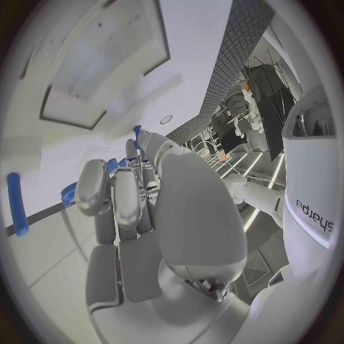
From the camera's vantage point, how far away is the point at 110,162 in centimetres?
15.8

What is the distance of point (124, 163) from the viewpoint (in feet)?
0.667

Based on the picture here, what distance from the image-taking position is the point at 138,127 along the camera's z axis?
0.393ft

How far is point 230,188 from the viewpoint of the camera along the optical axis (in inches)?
15.97

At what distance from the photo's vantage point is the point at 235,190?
1.326 feet
